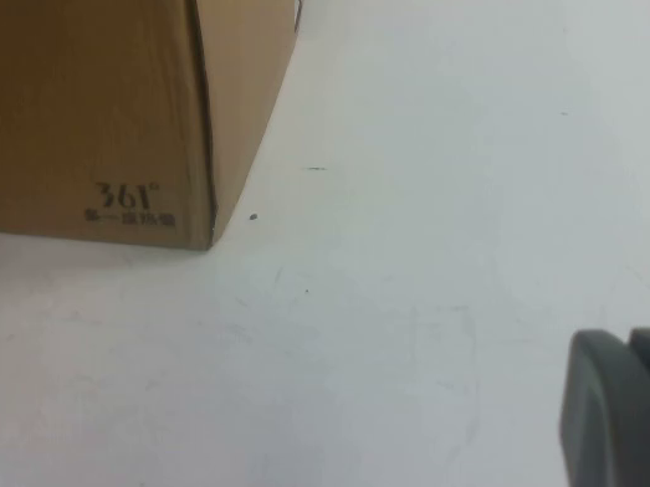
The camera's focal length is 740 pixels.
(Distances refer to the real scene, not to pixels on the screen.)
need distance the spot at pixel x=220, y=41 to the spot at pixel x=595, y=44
28.5 centimetres.
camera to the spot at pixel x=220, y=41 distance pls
27.1 centimetres.
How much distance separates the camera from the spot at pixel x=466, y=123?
39.3 centimetres.
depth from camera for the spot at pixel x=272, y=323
28.6 centimetres.
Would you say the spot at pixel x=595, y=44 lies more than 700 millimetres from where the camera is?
Nope.
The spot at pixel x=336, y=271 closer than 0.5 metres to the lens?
Yep.
